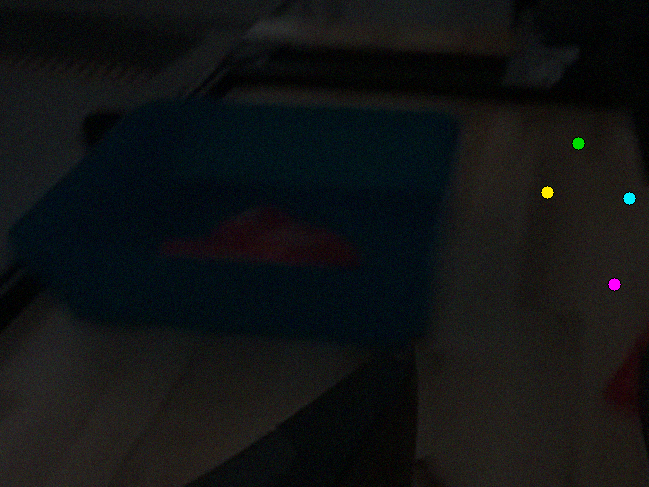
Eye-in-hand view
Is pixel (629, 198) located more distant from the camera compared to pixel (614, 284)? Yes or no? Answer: Yes
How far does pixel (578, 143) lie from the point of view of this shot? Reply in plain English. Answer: From where the picture was taken, pixel (578, 143) is about 56.3 centimeters away.
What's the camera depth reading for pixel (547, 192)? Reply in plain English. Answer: The distance between the camera and pixel (547, 192) comes out to 51.4 centimeters.
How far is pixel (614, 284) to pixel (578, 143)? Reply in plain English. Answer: distance from pixel (614, 284) to pixel (578, 143) is roughly 18.4 centimeters
